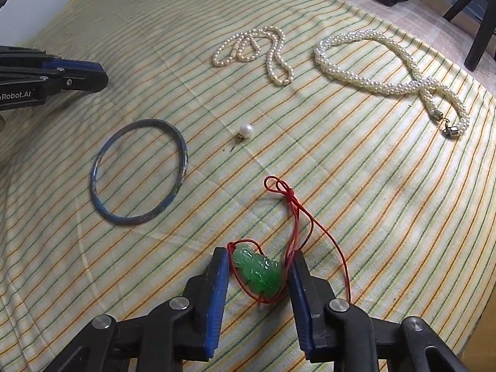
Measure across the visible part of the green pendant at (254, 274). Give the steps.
Actual size: about 1.8 cm
Opposite edges: (248, 287), (265, 255)
Apparent size = sqrt((265 - 248)^2 + (287 - 255)^2) = 36 px
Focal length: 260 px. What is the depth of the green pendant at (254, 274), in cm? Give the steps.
Depth = focal length * actual size / apparent size = 260 * 1.8 / 36 = 13.0 cm
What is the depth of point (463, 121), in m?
0.157
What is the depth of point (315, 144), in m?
0.148
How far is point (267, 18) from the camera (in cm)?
20.7
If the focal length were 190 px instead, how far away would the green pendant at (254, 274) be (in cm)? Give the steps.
Depth = focal length * actual size / apparent size = 190 * 1.8 / 36 = 9.5 cm
